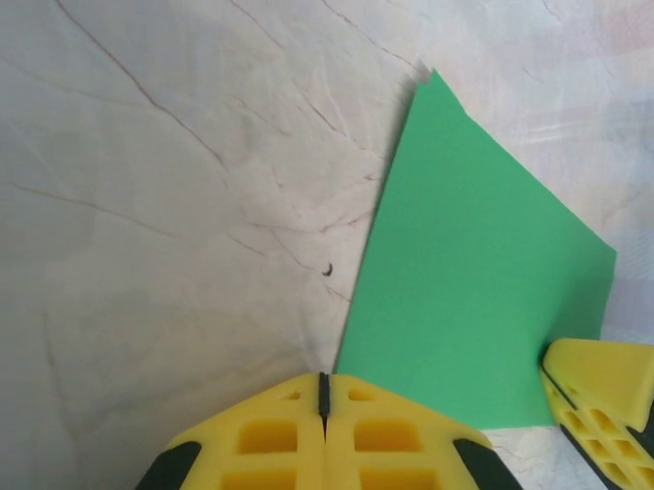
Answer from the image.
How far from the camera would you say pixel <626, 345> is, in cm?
15.5 centimetres
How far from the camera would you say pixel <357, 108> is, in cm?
9.4 centimetres
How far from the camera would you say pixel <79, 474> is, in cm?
6.5 centimetres
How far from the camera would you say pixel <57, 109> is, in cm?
5.8 centimetres
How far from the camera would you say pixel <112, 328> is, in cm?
6.6 centimetres
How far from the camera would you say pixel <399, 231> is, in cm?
10.7 centimetres
